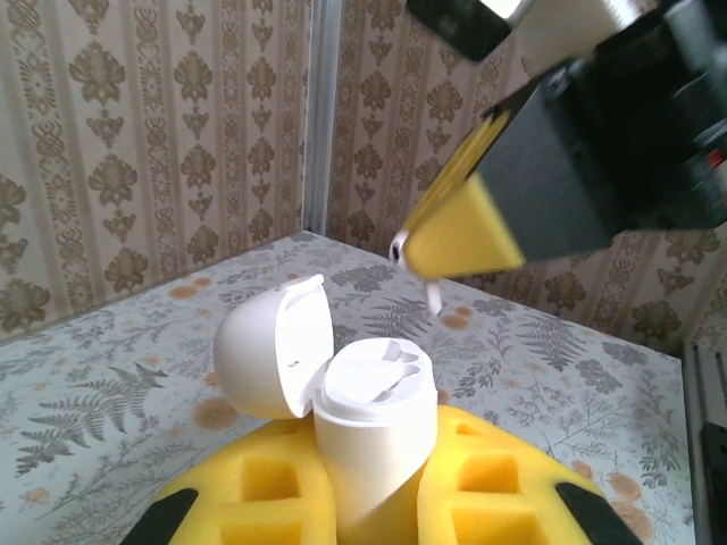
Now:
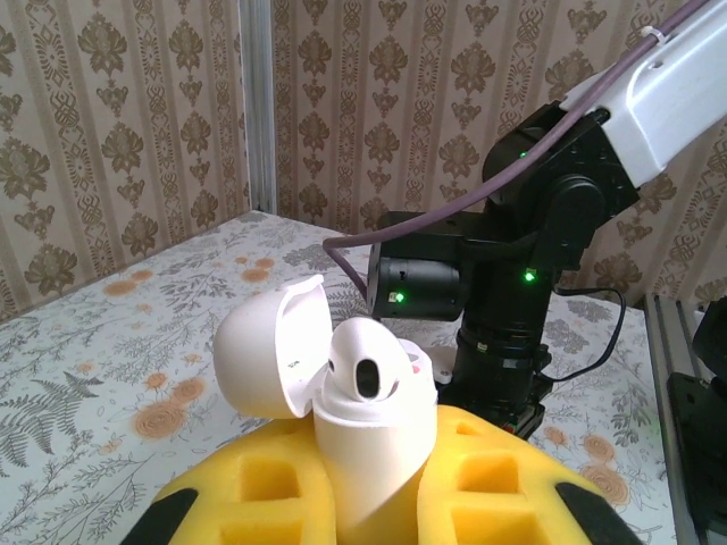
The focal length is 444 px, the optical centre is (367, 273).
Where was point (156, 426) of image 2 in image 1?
[213, 419]
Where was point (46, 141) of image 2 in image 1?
[137, 157]
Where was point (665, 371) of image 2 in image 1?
[698, 420]
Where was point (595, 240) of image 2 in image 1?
[634, 284]
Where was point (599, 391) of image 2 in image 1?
[629, 432]
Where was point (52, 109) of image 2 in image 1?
[146, 130]
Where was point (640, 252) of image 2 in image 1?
[680, 301]
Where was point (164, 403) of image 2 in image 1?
[220, 399]
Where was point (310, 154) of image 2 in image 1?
[362, 183]
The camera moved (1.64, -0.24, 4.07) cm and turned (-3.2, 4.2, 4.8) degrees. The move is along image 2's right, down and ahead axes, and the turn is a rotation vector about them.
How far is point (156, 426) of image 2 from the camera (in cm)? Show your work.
Same point in image 1: (213, 419)
Lens distortion: small
Corrected for the turn = (213, 419) rotated by (3.2, -4.2, -4.8) degrees = (191, 409)
Parallax in x = 191 - 156 = 35 px
Pixels from centre = 191 - 367 = -176 px
Depth = (focal length · move right - pixels from centre · move ahead) / parallax = (444 · 1.64 - (-176) · 4.07) / 35 = (728.16 - (-716.32)) / 35 = 1444.48 / 35 = 41.3 cm
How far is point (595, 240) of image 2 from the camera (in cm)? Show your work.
Same point in image 1: (634, 284)
Lens distortion: small
Corrected for the turn = (634, 284) rotated by (3.2, -4.2, -4.8) degrees = (591, 239)
Parallax in x = 591 - 595 = -4 px, too small to triangulate
Depth by eye ≈ 68.7 cm
